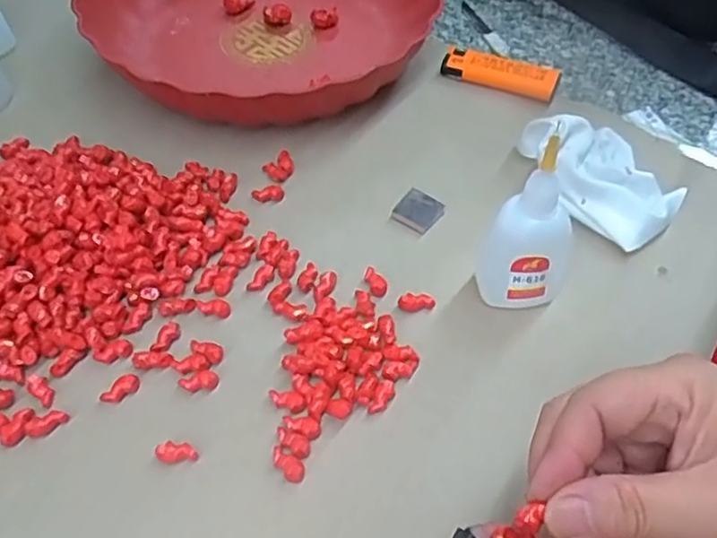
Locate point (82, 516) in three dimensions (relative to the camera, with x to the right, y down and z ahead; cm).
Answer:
(-12.0, 10.7, 28.1)

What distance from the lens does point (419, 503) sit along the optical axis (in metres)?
0.28

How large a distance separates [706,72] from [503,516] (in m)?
0.35

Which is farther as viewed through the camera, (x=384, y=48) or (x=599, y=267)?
(x=384, y=48)

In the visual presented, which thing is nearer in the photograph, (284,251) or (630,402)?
(630,402)

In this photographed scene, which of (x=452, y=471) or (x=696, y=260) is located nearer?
(x=452, y=471)

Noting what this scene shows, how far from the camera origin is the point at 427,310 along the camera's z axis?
340 mm

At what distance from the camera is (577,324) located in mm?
341

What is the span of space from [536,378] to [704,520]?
0.13 m

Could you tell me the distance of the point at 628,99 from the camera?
0.46 m

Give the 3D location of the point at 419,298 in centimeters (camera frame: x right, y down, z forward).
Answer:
(3.2, 1.5, 33.9)

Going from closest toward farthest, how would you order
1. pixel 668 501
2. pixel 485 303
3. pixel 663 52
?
pixel 668 501, pixel 485 303, pixel 663 52

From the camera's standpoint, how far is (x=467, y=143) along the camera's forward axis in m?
0.42

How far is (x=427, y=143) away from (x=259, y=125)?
4.31 inches

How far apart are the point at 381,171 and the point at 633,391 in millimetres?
228

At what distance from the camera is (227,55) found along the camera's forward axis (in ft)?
1.54

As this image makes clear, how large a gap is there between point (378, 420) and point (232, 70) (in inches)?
10.95

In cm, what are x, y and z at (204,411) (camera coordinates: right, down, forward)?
(-7.3, 6.7, 30.7)

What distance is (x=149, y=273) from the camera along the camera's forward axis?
33.8 centimetres

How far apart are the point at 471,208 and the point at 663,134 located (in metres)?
0.15

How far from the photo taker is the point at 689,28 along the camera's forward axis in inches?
18.02

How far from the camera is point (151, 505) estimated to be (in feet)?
0.93

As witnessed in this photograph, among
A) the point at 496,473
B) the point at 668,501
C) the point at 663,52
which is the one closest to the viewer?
the point at 668,501
